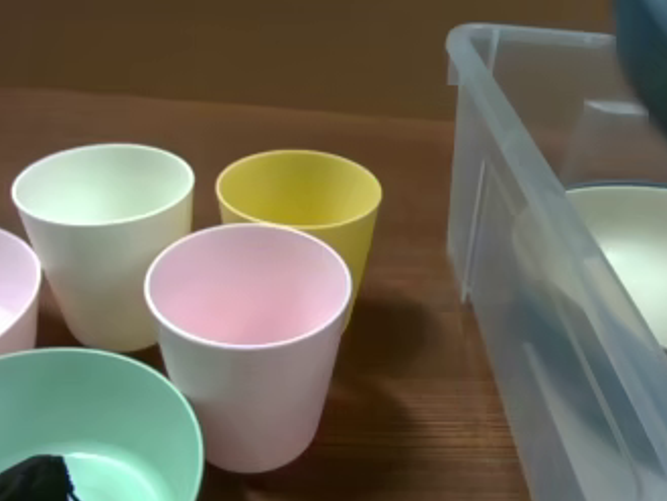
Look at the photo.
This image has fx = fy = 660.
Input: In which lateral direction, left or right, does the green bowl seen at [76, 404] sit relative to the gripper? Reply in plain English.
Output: Left, as far as I can tell.
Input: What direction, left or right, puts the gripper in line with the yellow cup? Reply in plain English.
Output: Left, judging by the image.
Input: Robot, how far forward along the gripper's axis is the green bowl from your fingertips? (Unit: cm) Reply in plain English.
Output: The green bowl: 13.9 cm.
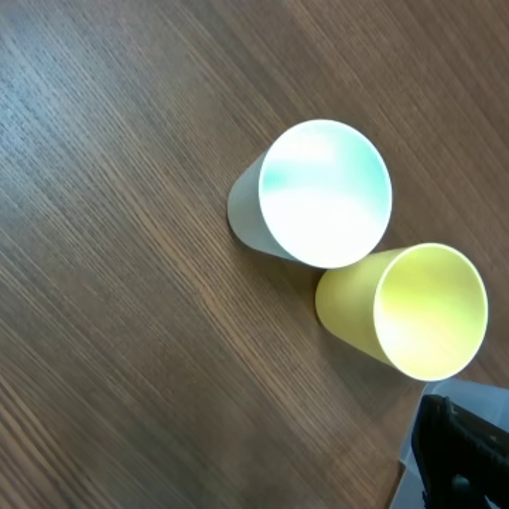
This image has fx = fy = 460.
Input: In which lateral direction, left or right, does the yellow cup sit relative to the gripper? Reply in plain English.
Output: Right, as far as I can tell.
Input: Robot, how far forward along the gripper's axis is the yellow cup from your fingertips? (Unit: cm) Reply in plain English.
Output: The yellow cup: 19.4 cm.
